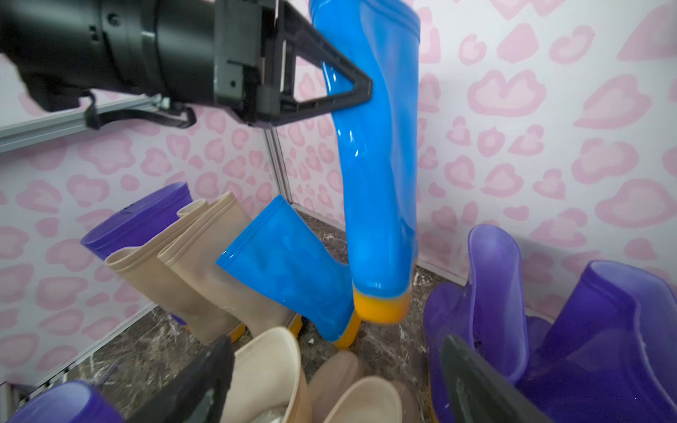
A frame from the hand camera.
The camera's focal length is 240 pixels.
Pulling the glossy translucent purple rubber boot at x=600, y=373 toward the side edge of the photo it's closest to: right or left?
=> right
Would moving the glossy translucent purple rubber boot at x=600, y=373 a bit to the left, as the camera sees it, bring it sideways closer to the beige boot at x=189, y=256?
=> yes
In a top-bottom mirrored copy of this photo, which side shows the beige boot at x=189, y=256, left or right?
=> left
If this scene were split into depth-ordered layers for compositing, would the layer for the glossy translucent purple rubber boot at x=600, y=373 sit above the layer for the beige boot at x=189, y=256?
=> yes
